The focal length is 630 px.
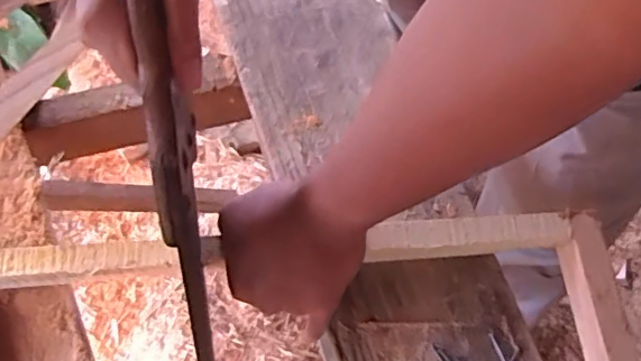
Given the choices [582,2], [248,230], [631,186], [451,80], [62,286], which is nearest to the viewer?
[582,2]

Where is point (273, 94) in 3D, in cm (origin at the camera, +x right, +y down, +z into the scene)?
(-4.4, -7.9, 59.2)

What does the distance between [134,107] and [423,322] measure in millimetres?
345

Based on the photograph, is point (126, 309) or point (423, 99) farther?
point (126, 309)

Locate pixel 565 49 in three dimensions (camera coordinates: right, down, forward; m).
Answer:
(0.100, -0.053, 0.262)

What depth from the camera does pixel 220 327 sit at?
38.76 inches

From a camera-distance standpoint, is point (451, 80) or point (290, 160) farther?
point (290, 160)

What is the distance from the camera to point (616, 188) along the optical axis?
23.49 inches

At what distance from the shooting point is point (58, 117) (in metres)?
0.61

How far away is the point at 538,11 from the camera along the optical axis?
0.26 m

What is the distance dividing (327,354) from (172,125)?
0.960ft

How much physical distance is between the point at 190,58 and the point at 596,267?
13.30 inches

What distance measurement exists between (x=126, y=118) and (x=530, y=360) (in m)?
0.43

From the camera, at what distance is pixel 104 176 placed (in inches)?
45.11

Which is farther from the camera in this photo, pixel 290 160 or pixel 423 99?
pixel 290 160

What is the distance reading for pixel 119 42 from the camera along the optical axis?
1.276 ft

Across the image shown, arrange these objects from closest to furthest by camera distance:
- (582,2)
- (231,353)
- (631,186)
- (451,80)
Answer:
(582,2) → (451,80) → (631,186) → (231,353)

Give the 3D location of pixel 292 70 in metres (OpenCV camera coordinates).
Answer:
(-0.027, -0.104, 0.603)

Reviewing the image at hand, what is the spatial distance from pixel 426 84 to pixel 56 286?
1.183 feet

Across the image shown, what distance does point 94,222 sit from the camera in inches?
41.31

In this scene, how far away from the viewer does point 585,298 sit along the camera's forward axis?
48.4 cm

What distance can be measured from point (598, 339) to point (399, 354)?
0.15 metres

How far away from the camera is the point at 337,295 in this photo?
0.49 meters
